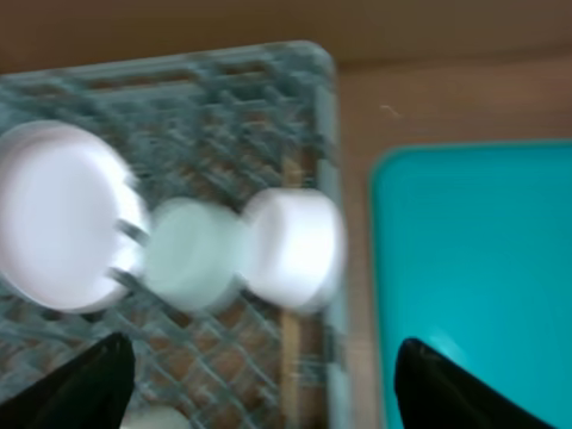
**Can you see whether the surface at 272,217 or the surface at 101,229 is farther from the camera?**
The surface at 101,229 is deeper.

**If you measured straight from the surface at 101,229 to the surface at 100,123 with a ruler, what would you get?**
I get 7.6 in.

**How far does the surface at 125,51 lie from the point of view of this shot?**
21.9 in, roughly.

**Distance of the surface at 533,286 from the lens?**
Approximately 16.3 in.

**Depth ordering question: the surface at 16,271 in front of the surface at 474,94 relative to the camera? Reply YES or NO.**
YES

**Please compute the straight-line distance between the surface at 533,286 and the surface at 272,217.**
It's about 11.3 in.

**How far off is the surface at 100,123 from whoever took this picture?**
It's about 20.7 in away.

